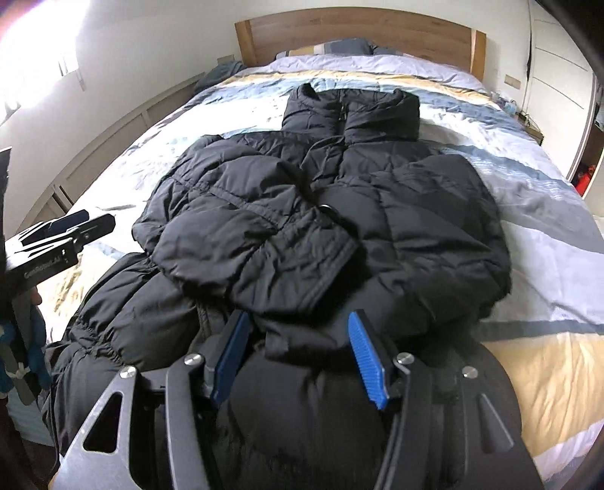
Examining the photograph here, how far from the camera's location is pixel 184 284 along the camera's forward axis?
18.5 centimetres

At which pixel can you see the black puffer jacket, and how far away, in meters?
(321,226), 0.170 meters

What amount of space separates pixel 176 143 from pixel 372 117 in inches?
22.12

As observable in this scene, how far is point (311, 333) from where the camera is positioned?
145mm

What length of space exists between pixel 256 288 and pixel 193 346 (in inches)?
3.07

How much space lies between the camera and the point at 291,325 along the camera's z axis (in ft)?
0.49

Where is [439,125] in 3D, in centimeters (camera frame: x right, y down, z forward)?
(38.1, -34.7, 47.2)

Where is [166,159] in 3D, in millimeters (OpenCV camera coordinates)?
(-353, -251, 509)

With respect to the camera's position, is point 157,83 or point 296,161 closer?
point 296,161

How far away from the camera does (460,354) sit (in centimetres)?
14.2

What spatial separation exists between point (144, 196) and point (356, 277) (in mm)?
486

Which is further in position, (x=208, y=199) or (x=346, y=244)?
(x=208, y=199)

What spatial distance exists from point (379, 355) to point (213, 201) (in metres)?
0.20

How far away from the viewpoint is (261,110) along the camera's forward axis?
0.63m

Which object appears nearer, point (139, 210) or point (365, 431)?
point (365, 431)

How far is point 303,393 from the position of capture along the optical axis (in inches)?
5.20

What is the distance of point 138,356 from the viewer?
0.504ft

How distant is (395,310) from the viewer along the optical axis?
5.49 inches
